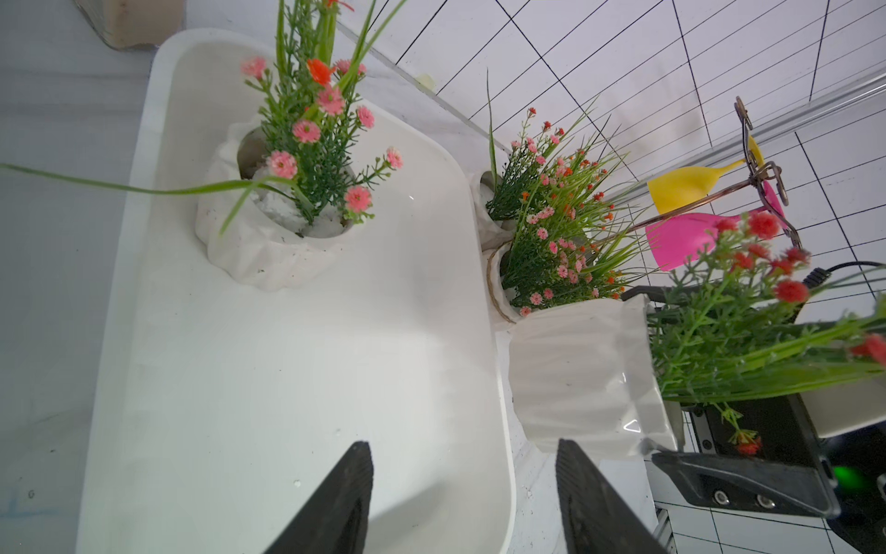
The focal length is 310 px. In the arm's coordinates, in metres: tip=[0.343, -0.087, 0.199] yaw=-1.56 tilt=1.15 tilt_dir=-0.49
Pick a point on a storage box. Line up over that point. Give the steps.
Storage box: pixel (287, 383)
Where the gripper would land: (262, 448)
Gap right in the image ≈ 0.005 m
Gap up in the image ≈ 0.038 m
Image right, in the arm's axes = (cos(yaw), sin(yaw)) = (cos(-1.56), sin(-1.56)) = (0.011, -1.000)
Image up, in the arm's axes = (-sin(yaw), cos(yaw)) = (1.000, 0.011)
Move = gap right * image right + gap up * image up = 0.005 * (0.011, -1.000) + 0.038 * (1.000, 0.011) = (0.038, -0.005) m
Target = tip + move = (0.343, -0.087) + (0.038, -0.005) = (0.381, -0.092) m
Distance to move = sqrt(0.038^2 + (-0.005)^2) = 0.038 m
Lined up before moving (within 0.02 m)? 0.038 >= 0.02, so no
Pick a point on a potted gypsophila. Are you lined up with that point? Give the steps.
Potted gypsophila: pixel (575, 374)
Where the gripper would land: (262, 448)
Gap right in the image ≈ 0.099 m
Gap up in the image ≈ 0.035 m
Image right, in the arm's axes = (cos(yaw), sin(yaw)) = (cos(-1.56), sin(-1.56)) = (0.011, -1.000)
Image up, in the arm's axes = (-sin(yaw), cos(yaw)) = (1.000, 0.011)
Move = gap right * image right + gap up * image up = 0.099 * (0.011, -1.000) + 0.035 * (1.000, 0.011) = (0.036, -0.099) m
Target = tip + move = (0.343, -0.087) + (0.036, -0.099) = (0.379, -0.186) m
Distance to move = sqrt(0.036^2 + (-0.099)^2) = 0.105 m
Lined up (within 0.02 m)? 0.105 >= 0.02, so no
